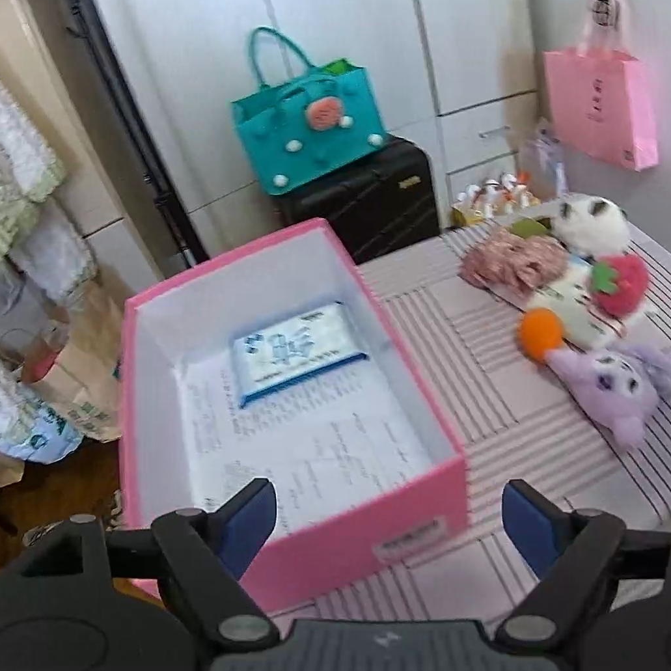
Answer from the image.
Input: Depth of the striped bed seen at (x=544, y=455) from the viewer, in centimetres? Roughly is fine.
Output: roughly 36 centimetres
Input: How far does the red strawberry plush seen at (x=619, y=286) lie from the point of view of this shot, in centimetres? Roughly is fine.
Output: roughly 39 centimetres
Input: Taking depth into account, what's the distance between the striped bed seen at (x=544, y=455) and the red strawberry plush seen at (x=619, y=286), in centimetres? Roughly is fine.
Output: roughly 17 centimetres
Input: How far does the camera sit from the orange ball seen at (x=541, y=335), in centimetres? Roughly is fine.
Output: roughly 40 centimetres
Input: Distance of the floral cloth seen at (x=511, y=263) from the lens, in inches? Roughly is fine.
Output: roughly 17 inches
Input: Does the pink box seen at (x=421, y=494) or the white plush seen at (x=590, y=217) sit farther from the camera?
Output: the white plush
